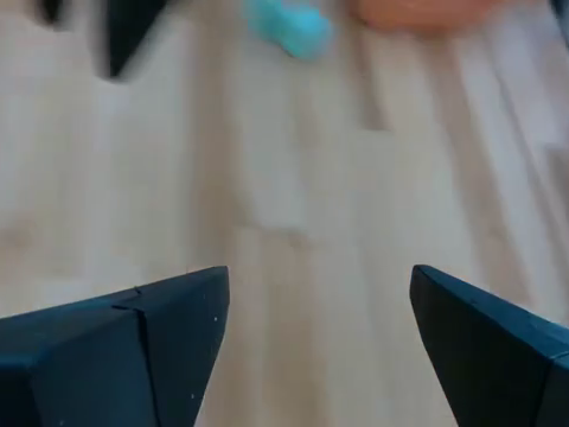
**Question:** how far away is the spot at pixel 108,49 from the camera in this shot
Use centimetres.
**Answer:** 17.2

**Question:** Hey, which is nearer the camera, the spot at pixel 251,166 or the spot at pixel 511,80?
**Answer:** spot at pixel 251,166

**Question:** Looking at this photo, what's the depth of the spot at pixel 144,45? Use centimetres.
**Answer:** 18.2

**Question:** Judge whether the spot at pixel 59,273 lies more than 9.8 cm away from the camera.
**Answer:** yes

**Question:** Please estimate how far the spot at pixel 247,224 lies from the spot at pixel 59,273. Use centimetres.
**Answer:** 12.5

